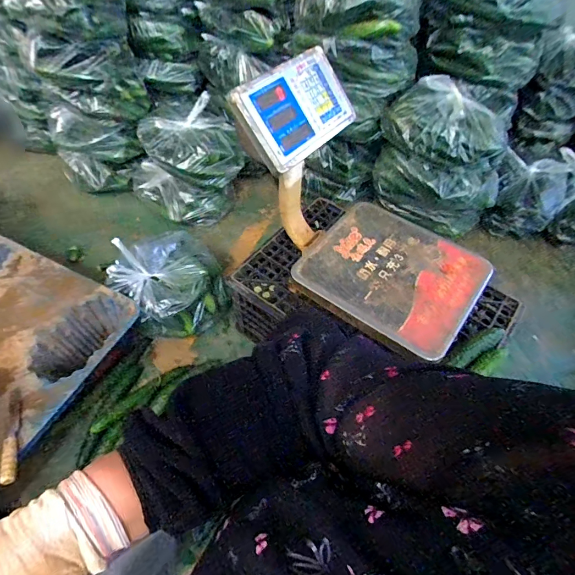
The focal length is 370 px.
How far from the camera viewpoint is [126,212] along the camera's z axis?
139.2cm

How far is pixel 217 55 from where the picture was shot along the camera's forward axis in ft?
4.131

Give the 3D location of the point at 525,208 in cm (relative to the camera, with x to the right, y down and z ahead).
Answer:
(73.3, -24.3, 114.6)

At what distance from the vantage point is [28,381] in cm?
81.3

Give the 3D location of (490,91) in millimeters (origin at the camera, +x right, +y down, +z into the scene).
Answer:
(619, -597, 1133)

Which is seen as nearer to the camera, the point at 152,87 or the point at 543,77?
the point at 543,77

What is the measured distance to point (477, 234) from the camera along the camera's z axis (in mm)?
1325

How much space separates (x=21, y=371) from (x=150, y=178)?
699 mm

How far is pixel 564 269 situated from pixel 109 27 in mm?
1657

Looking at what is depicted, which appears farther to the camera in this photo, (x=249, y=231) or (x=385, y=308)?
(x=249, y=231)

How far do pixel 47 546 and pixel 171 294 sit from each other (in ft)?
2.641

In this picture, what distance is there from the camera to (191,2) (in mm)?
1236

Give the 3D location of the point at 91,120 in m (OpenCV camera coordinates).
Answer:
(-0.659, -0.561, 1.251)

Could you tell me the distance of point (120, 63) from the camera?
1.193m

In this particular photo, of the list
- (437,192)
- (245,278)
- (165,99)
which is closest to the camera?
(245,278)

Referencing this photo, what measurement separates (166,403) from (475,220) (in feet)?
3.733

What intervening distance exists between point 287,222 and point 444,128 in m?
0.527

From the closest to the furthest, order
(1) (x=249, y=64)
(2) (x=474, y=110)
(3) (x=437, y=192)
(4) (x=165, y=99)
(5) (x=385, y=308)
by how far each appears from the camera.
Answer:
(5) (x=385, y=308) → (2) (x=474, y=110) → (3) (x=437, y=192) → (1) (x=249, y=64) → (4) (x=165, y=99)

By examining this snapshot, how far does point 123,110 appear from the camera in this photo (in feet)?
4.183

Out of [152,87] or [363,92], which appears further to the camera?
[152,87]

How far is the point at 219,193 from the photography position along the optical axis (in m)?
1.281

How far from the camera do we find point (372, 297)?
74.3 centimetres

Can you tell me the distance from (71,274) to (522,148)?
63.02 inches
